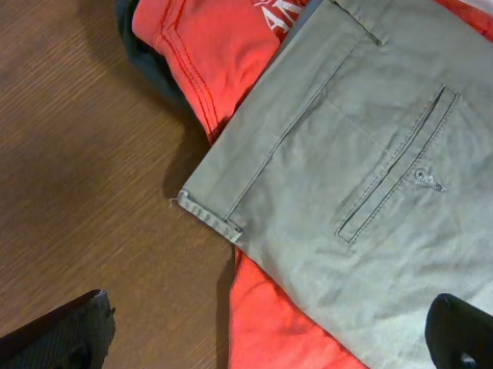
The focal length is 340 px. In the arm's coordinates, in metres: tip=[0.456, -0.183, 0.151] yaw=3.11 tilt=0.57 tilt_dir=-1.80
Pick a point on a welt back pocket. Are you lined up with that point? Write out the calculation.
Welt back pocket: at (374, 195)
Where the gripper would land: (243, 260)
Error right in the image ≈ 0.090 m
Error up in the image ≈ 0.047 m
Image right, in the arm's axes = (cos(yaw), sin(yaw)) = (cos(3.11), sin(3.11)) = (-1.000, 0.032)
Image up, in the arm's axes = (-sin(yaw), cos(yaw)) = (-0.032, -1.000)
Move = error right × image right + error up × image up = 0.090 × (-1.000, 0.032) + 0.047 × (-0.032, -1.000) = (-0.092, -0.044) m
Target = tip + move = (0.456, -0.183) + (-0.092, -0.044) = (0.364, -0.227) m
Length of the move = √((-0.092)² + (-0.044)²) = 0.102 m
Lined up (within 0.02 m)? 0.102 ≥ 0.02, so no
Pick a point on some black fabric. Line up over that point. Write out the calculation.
Black fabric: at (149, 61)
Where the gripper would land: (243, 260)
Error right in the image ≈ -0.064 m
Error up in the image ≈ 0.127 m
Image right, in the arm's axes = (cos(yaw), sin(yaw)) = (cos(3.11), sin(3.11)) = (-1.000, 0.032)
Image up, in the arm's axes = (-sin(yaw), cos(yaw)) = (-0.032, -1.000)
Move = error right × image right + error up × image up = -0.064 × (-1.000, 0.032) + 0.127 × (-0.032, -1.000) = (0.060, -0.129) m
Target = tip + move = (0.456, -0.183) + (0.060, -0.129) = (0.516, -0.312) m
Length of the move = √(0.060² + (-0.129)²) = 0.142 m
Lined up before the move (within 0.02 m)? 0.142 ≥ 0.02, so no
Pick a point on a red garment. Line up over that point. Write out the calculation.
Red garment: at (211, 35)
Where the gripper would land: (243, 260)
Error right in the image ≈ -0.026 m
Error up in the image ≈ 0.143 m
Image right, in the arm's axes = (cos(yaw), sin(yaw)) = (cos(3.11), sin(3.11)) = (-1.000, 0.032)
Image up, in the arm's axes = (-sin(yaw), cos(yaw)) = (-0.032, -1.000)
Move = error right × image right + error up × image up = -0.026 × (-1.000, 0.032) + 0.143 × (-0.032, -1.000) = (0.021, -0.144) m
Target = tip + move = (0.456, -0.183) + (0.021, -0.144) = (0.477, -0.327) m
Length of the move = √(0.021² + (-0.144)²) = 0.146 m
Lined up before the move (within 0.02 m)? 0.146 ≥ 0.02, so no
